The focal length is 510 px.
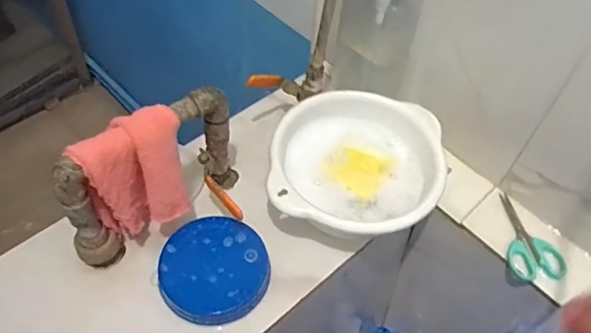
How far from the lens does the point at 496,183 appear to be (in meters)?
0.667

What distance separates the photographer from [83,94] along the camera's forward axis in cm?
180.8

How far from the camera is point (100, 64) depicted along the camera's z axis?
176.4 centimetres

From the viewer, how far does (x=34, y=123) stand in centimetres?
174.2

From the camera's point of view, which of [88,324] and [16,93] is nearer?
[88,324]

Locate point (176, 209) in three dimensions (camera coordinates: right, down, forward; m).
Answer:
(-0.129, 0.046, 0.549)

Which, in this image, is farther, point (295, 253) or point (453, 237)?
point (453, 237)

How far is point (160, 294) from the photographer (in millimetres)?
542

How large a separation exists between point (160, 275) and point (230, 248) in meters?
0.081

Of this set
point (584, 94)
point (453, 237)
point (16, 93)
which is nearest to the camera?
point (584, 94)

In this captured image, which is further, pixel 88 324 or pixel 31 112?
pixel 31 112

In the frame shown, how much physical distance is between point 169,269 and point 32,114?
1.448m

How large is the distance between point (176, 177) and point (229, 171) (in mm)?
122

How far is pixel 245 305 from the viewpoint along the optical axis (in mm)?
546

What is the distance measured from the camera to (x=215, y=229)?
0.582m

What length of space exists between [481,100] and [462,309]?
0.444 meters

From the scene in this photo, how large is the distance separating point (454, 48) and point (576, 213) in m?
0.246

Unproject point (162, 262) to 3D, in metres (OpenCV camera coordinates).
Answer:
(-0.147, 0.105, 0.558)

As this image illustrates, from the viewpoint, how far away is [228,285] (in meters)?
0.548

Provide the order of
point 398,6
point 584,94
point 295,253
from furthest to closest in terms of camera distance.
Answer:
point 295,253 → point 398,6 → point 584,94

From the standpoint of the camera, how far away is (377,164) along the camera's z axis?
633 mm

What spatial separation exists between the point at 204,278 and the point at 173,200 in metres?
0.092

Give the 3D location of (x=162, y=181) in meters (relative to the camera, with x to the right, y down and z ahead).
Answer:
(-0.135, 0.015, 0.514)
